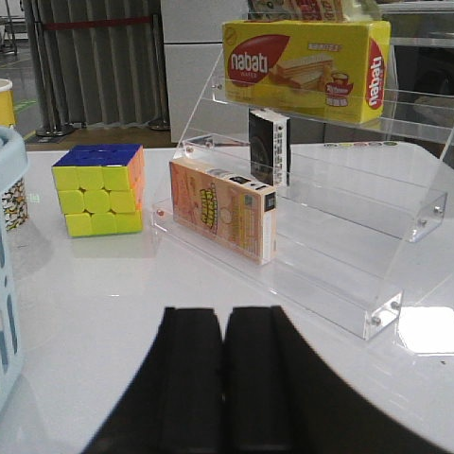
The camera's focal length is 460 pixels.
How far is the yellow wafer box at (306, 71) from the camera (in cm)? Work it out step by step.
Actual size ~ 8.9 cm
Edge pixels: (306, 112), (307, 21)
Apparent size = sqrt((307 - 306)**2 + (112 - 21)**2) = 91 px
Distance from the camera = focal length * actual size / apparent size = 460 * 8.9 / 91 = 45.0 cm
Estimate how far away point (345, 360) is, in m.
0.367
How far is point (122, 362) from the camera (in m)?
0.374
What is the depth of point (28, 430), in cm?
31.8
